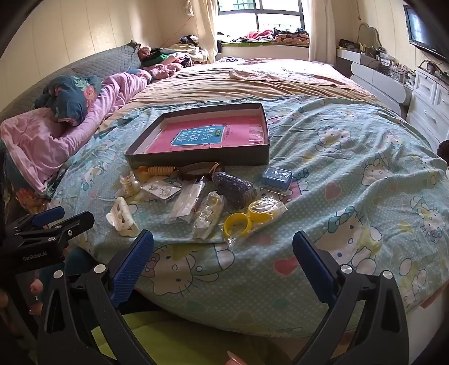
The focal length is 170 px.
Prompt: Determine the physical width of the small blue case near (275, 178). Give it in cm. Roughly is fine. Write numbers in words.
Response: Four centimetres.

Prompt: For the dark shallow box near (250, 155) and the small blue case near (275, 178), which is farther from the camera?
Response: The dark shallow box.

Prompt: Checking: how far is the cartoon-cat bedsheet near (368, 191) from my camera right now? Give it in cm. Roughly is fine. Write numbers in words.
Response: Twenty centimetres.

